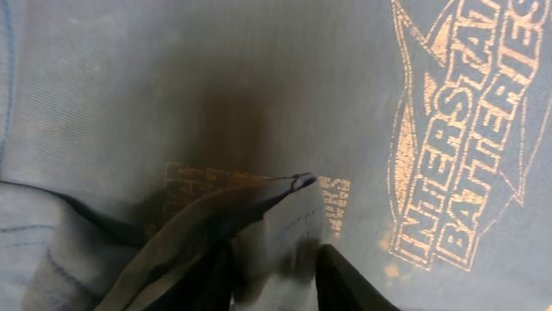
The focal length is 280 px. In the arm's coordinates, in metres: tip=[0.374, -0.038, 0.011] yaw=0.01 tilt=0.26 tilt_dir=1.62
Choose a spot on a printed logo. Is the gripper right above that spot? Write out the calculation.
Printed logo: at (472, 116)
Spot straight below the gripper: (275, 254)
Gap right in the picture ~ 0.068 m
Gap up in the picture ~ 0.047 m
Picture right, in the arm's axes = (cos(yaw), sin(yaw)) = (cos(0.01), sin(0.01)) = (1.000, 0.010)
Picture up, in the arm's axes = (-sin(yaw), cos(yaw)) = (-0.010, 1.000)
Move = gap right * picture right + gap up * picture up = 0.068 * (1.000, 0.010) + 0.047 * (-0.010, 1.000) = (0.068, 0.048) m
Target = tip + move = (0.374, -0.038) + (0.068, 0.048) = (0.442, 0.010) m
Distance to move = sqrt(0.068**2 + 0.048**2) = 0.083 m
Lined up (within 0.02 m)? 0.083 >= 0.02, so no
